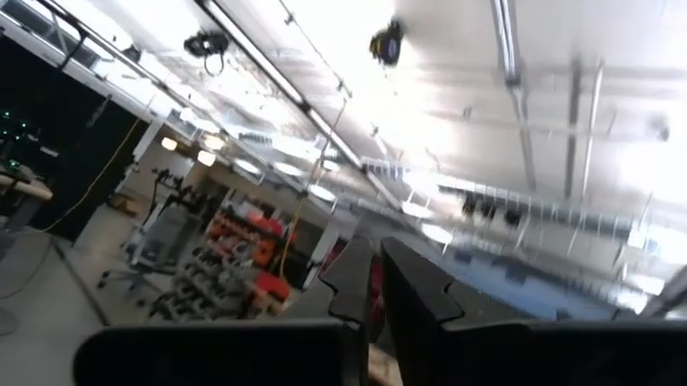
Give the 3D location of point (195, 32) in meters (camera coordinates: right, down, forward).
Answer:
(-1.420, -1.552, 3.267)

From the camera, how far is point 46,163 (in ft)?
8.548

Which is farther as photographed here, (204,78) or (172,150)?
(172,150)

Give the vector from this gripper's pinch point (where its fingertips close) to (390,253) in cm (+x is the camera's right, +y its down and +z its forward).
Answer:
(0.2, -0.4, -1.6)

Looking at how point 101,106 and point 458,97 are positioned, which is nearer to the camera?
point 458,97

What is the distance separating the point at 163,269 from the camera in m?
4.213

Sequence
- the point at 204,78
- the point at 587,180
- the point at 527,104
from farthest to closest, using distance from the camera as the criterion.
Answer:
1. the point at 204,78
2. the point at 587,180
3. the point at 527,104

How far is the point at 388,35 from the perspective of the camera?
2.330m

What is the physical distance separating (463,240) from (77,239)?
502.9 centimetres

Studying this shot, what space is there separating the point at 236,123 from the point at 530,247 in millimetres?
4133

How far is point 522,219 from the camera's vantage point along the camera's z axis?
384.1 cm

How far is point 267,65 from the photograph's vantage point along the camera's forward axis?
3319 mm

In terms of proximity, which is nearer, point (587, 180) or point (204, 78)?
point (587, 180)

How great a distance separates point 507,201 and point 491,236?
71.9cm

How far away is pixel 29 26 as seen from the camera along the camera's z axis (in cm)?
333.0

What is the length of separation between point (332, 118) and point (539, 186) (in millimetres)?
2231

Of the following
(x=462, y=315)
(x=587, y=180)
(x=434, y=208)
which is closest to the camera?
(x=462, y=315)

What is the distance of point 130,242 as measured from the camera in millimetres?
4301

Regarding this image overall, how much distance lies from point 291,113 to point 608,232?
11.572 ft

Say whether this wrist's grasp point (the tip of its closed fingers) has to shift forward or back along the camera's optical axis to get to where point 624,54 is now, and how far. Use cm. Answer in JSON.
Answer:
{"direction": "forward", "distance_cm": 171.6}

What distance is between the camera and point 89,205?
440.2 centimetres

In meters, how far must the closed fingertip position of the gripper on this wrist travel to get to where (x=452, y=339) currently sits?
0.055

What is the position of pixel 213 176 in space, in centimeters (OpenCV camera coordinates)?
(-191.0, -28.7, 499.1)

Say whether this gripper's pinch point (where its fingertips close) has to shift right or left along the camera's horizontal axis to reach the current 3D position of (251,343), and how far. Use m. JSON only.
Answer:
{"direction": "left", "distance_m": 0.020}

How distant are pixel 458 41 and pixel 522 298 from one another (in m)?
3.422

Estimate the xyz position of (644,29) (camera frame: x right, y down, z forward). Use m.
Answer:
(1.450, -0.810, 1.669)

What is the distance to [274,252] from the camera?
353.5cm
